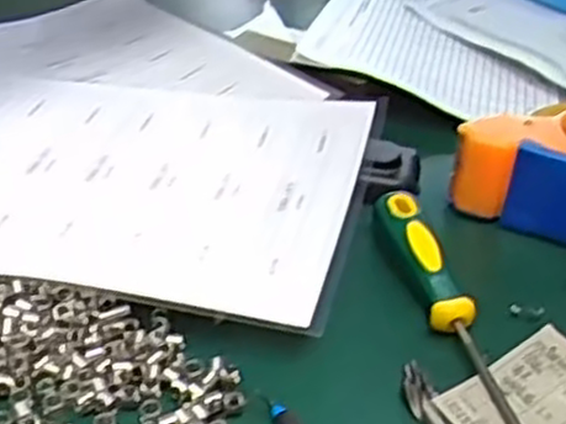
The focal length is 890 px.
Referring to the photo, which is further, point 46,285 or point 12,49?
point 12,49

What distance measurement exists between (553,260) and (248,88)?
253mm

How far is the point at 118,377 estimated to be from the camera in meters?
0.453

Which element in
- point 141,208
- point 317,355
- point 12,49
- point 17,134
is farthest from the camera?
point 12,49

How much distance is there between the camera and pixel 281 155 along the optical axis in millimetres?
585

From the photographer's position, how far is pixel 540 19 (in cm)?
83.0

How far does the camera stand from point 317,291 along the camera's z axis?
18.85 inches

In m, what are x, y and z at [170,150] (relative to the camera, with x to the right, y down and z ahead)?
(-0.074, -0.041, 0.591)

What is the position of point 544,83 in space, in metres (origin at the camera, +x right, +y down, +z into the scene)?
(0.214, -0.105, 0.712)

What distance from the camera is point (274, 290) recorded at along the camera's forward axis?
0.481m

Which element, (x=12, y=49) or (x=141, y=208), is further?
(x=12, y=49)

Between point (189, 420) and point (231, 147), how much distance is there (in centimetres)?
21.8

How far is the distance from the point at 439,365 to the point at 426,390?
0.030m

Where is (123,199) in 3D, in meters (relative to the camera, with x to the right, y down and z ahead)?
(-0.096, -0.008, 0.544)

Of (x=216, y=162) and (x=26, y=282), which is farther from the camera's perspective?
(x=216, y=162)

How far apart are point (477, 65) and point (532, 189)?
23.8 centimetres

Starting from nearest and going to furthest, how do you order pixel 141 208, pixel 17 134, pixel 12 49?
1. pixel 141 208
2. pixel 17 134
3. pixel 12 49

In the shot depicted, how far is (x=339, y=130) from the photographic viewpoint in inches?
23.68

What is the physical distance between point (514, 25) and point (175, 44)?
1.071 ft

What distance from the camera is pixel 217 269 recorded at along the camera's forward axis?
1.629 feet

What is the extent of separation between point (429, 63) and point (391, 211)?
287 millimetres

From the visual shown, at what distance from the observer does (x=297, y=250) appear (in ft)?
1.663

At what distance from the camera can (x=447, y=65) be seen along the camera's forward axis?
0.790 meters
